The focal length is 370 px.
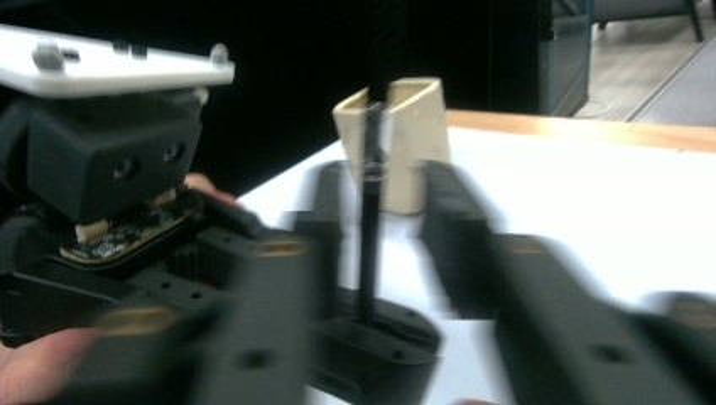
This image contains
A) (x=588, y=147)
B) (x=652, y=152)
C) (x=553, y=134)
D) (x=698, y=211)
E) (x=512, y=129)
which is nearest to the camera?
(x=698, y=211)

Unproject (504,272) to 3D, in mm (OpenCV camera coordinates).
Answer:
(28, 14, 70)

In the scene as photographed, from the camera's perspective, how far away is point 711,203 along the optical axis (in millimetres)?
269

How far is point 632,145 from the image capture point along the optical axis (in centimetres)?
39.1

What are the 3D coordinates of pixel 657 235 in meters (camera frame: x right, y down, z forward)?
(0.211, 0.023, 0.256)

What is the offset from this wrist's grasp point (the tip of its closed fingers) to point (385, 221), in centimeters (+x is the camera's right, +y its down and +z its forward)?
(1.8, 1.2, 24.1)

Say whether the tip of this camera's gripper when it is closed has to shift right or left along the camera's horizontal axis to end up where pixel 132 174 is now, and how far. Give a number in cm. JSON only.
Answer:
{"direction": "left", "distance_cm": 8.8}

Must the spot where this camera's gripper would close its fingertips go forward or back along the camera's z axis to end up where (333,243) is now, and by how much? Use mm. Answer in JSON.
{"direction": "back", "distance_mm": 31}

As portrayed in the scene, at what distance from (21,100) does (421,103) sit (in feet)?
0.841

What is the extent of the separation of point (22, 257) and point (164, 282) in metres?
0.040

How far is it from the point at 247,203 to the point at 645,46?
10.865 ft

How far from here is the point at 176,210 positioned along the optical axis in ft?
0.465

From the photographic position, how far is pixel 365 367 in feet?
0.317

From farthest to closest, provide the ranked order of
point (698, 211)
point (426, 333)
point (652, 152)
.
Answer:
point (652, 152), point (698, 211), point (426, 333)

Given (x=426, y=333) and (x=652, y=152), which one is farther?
(x=652, y=152)

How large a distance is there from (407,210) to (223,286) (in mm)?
230

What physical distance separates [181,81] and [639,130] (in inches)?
18.88

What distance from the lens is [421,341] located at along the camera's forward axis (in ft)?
0.331

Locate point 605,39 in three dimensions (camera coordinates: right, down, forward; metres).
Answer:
(2.047, -1.344, 3.006)

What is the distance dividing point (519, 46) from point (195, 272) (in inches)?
58.82

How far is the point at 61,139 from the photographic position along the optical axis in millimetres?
107

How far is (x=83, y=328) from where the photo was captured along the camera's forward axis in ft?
0.341

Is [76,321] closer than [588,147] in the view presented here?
Yes

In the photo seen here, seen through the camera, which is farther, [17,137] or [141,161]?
[141,161]

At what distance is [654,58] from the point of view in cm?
242.4

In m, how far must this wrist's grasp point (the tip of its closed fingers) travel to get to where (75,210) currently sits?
0.098

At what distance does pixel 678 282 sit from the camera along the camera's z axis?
222mm
